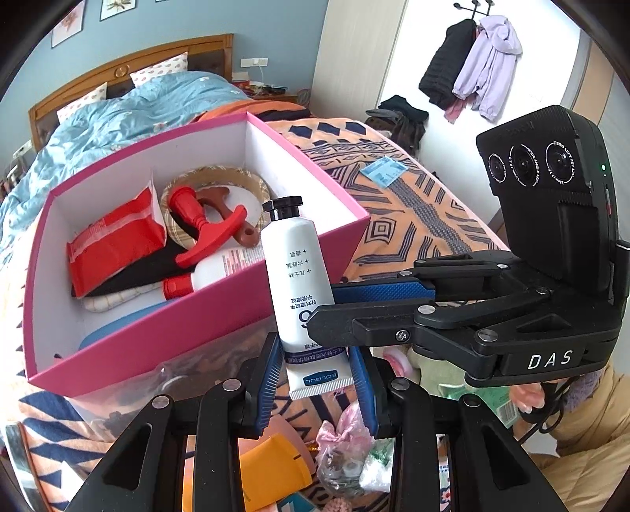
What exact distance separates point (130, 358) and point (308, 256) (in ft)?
0.441

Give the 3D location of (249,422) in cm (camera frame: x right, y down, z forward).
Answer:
(-2.1, 4.5, 6.3)

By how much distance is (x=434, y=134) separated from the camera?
124.0cm

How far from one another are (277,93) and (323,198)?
1.962 meters

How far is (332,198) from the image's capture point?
0.205m

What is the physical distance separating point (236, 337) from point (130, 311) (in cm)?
12.4

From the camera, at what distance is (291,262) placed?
0.100 meters

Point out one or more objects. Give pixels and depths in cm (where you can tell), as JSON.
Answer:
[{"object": "white hand-cream tube", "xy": [295, 267], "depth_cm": 10.0}, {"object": "pink box", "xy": [177, 327], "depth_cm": 13.0}, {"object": "clear plastic bin", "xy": [188, 362]}, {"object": "plaid ring", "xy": [221, 174]}, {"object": "red packet", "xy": [114, 243], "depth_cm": 20.4}]

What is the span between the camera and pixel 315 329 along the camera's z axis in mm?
98

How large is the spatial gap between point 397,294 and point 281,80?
95.23 inches

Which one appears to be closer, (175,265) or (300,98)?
(175,265)

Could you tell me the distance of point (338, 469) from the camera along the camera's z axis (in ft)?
0.465

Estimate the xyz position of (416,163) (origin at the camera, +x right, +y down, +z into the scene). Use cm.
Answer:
(23.5, -27.1, 49.1)

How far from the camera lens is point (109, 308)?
0.188m

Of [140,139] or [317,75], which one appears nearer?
[140,139]

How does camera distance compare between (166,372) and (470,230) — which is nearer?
(166,372)

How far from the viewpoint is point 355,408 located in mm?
185

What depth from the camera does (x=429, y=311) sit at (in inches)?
3.14
